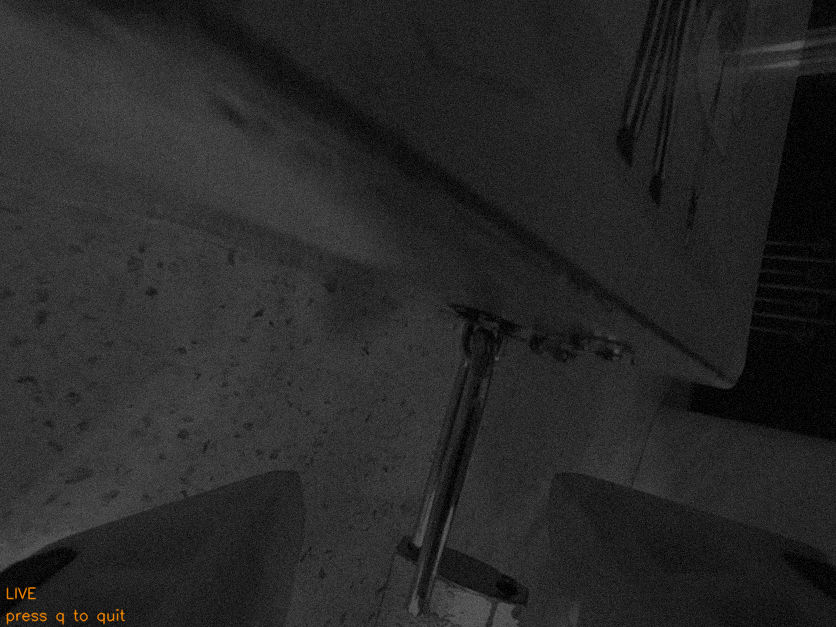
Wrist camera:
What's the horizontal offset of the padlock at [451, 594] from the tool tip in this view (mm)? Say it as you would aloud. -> five millimetres to the right
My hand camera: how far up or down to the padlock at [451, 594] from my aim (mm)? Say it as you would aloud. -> twenty-three millimetres down
